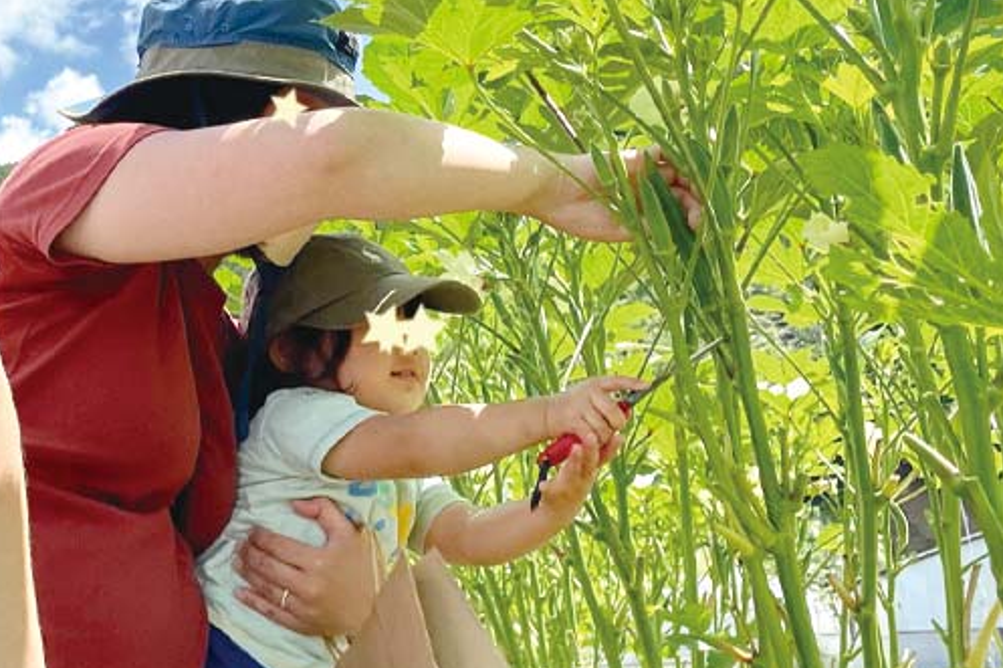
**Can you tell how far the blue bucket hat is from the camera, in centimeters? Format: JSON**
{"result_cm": 210}

